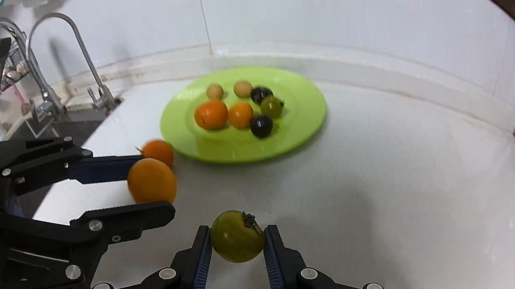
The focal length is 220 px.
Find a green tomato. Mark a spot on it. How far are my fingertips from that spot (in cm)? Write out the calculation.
Where the fingertips would meet: at (238, 232), depth ≈ 12.9 cm
Green tomato: at (238, 237), depth ≈ 10.3 cm
Ahead = object depth - fingertip depth = 10.3 - 12.9 = -2.6 cm
Right of the fingertips ≈ 0.0 cm
Down from the fingertips ≈ -0.5 cm
Straight-line distance = √(ahead² + right² + down²) = √((-2.6)² + 0.0² + (-0.5)²) = 2.6 cm
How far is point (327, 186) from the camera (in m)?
0.20
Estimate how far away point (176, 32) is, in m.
0.34
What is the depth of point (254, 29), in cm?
31.0
